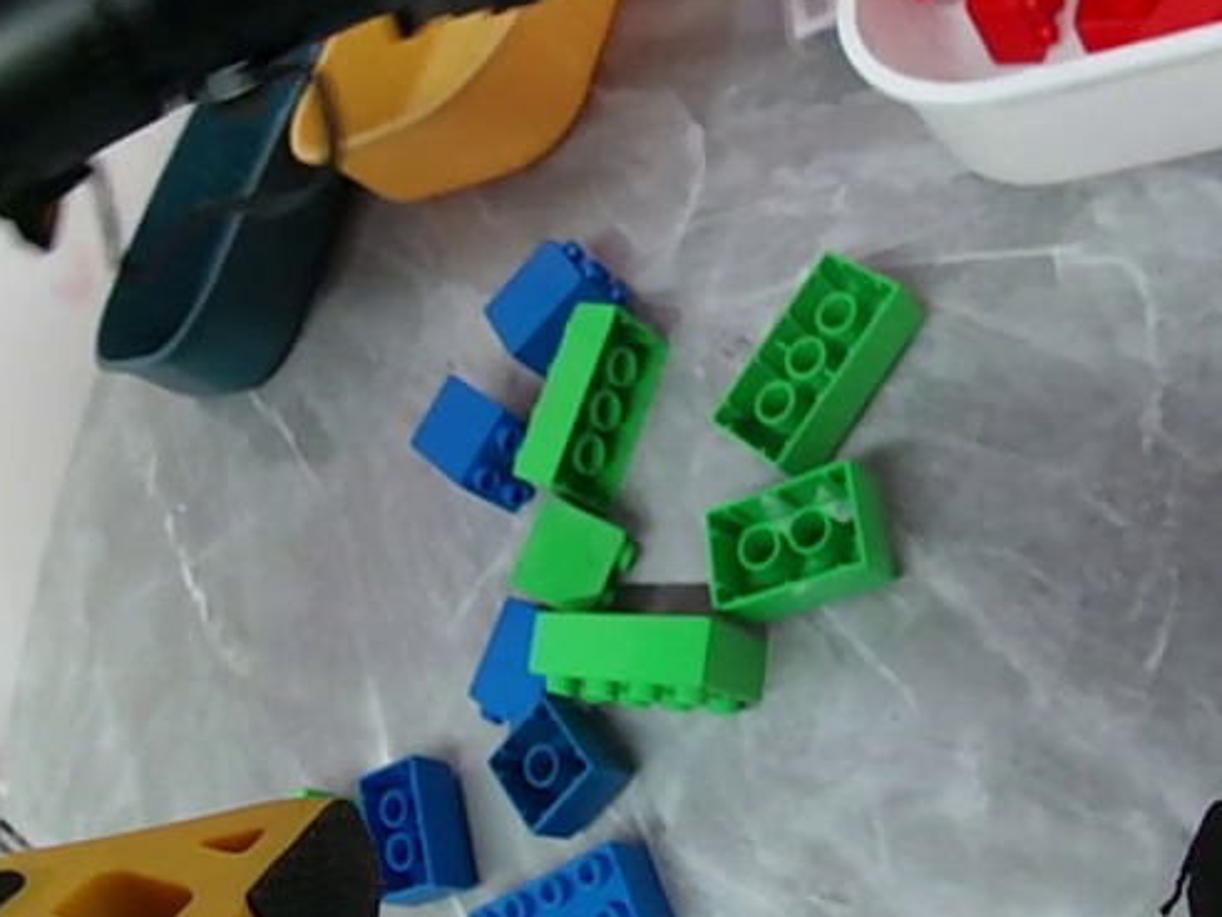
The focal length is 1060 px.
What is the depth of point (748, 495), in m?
0.326
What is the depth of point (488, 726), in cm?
33.7
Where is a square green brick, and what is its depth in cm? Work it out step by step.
Location: (803, 545)
Edges: (710, 569), (886, 516)
Size in the image = sqrt((886 - 710)^2 + (569 - 516)^2) = 184 px
True size: about 5.3 cm
Distance = focal length * true size / size in the image = 1060 * 5.3 / 184 = 30.5 cm
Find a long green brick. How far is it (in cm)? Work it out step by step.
Location: (845, 329)
Edges: (760, 452), (882, 277)
Size in the image = sqrt((882 - 760)^2 + (452 - 277)^2) = 213 px
True size: about 6.3 cm
Distance = focal length * true size / size in the image = 1060 * 6.3 / 213 = 31.4 cm
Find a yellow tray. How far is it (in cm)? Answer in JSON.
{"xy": [458, 103], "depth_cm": 40.9}
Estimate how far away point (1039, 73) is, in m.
0.255
